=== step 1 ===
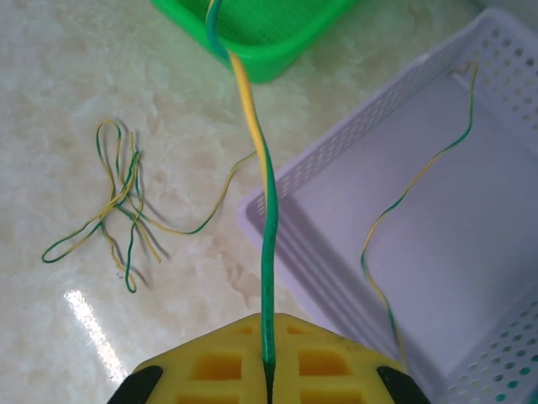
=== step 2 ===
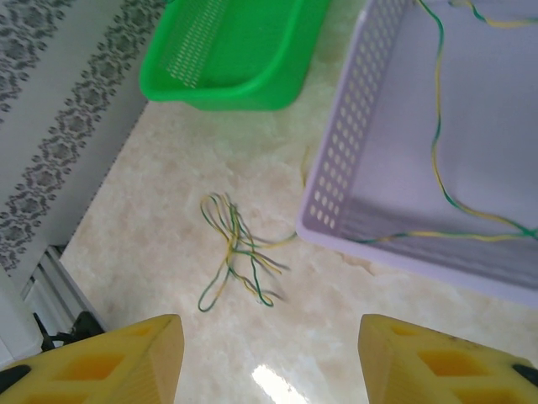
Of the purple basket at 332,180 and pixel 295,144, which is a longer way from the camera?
Pixel 295,144.
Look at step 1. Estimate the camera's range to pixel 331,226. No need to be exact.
350 millimeters.
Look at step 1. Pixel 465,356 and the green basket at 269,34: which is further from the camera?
The green basket at 269,34.
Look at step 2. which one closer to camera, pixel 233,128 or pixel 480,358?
Pixel 480,358.
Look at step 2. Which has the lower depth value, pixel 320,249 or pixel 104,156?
Pixel 320,249.
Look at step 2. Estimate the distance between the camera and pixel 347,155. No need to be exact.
344 millimeters.
